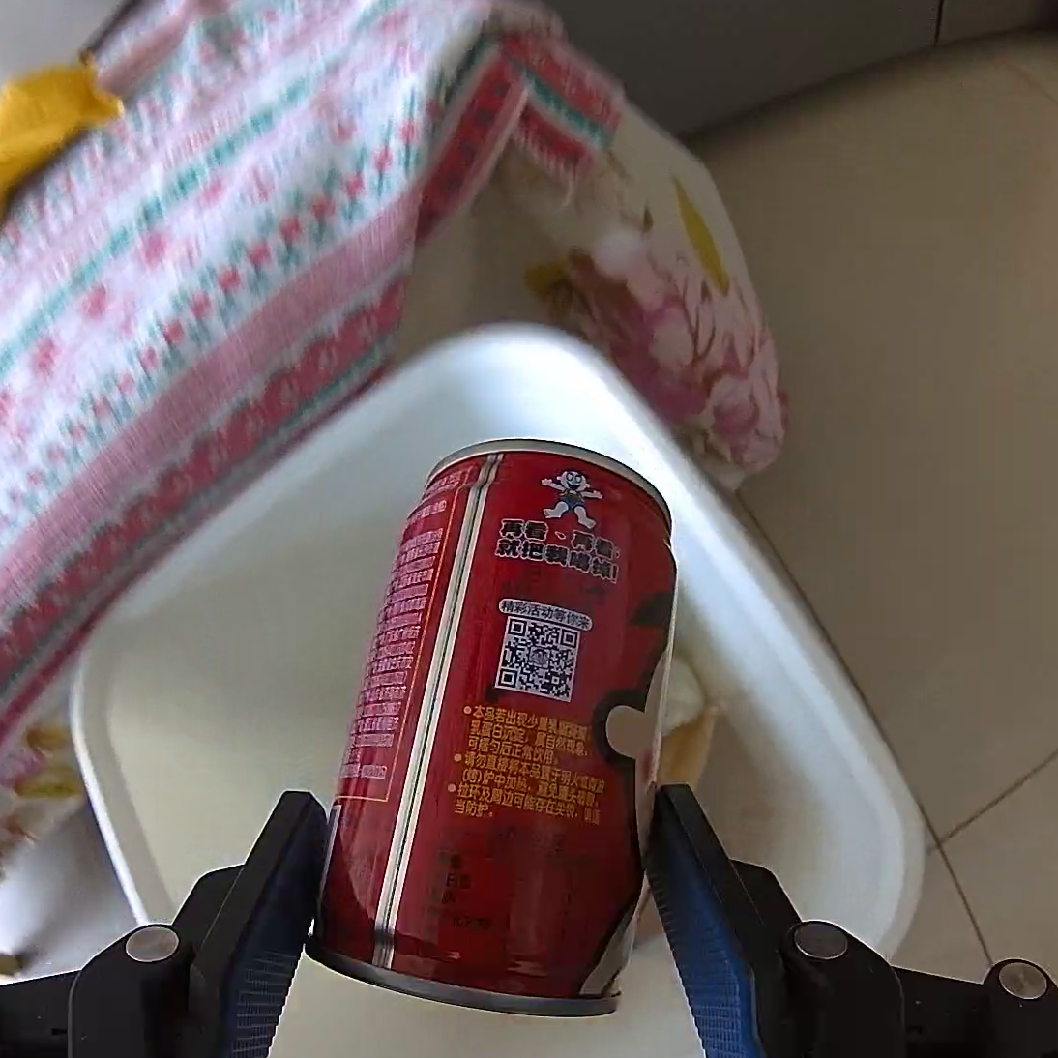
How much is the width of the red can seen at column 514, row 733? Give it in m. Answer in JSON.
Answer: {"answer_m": 0.048}
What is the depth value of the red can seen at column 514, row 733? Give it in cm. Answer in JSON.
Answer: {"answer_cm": 8.9}
